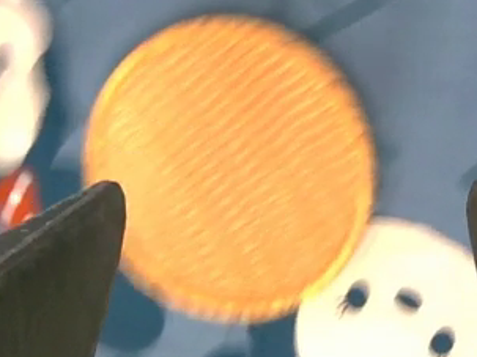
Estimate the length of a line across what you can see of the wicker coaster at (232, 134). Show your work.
Physical size: about 17.9 cm
Edge pixels: (173, 25), (292, 306)
Size in pixels = sqrt((292 - 173)^2 + (306 - 25)^2) = 305 px
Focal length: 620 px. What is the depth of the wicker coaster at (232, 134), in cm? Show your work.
Distance from the camera = focal length * physical size / size in pixels = 620 * 17.9 / 305 = 36.4 cm
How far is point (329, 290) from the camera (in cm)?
37.7
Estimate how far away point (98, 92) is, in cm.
39.9
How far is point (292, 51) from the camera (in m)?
0.346
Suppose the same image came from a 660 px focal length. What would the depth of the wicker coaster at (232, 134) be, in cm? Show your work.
Distance from the camera = focal length * physical size / size in pixels = 660 * 17.9 / 305 = 38.7 cm
